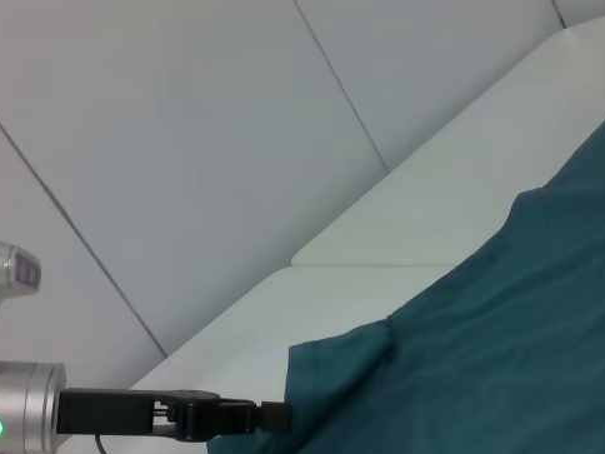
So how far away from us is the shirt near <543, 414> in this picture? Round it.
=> Around 41 centimetres.
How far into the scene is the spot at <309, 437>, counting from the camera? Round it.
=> Roughly 51 centimetres from the viewpoint.
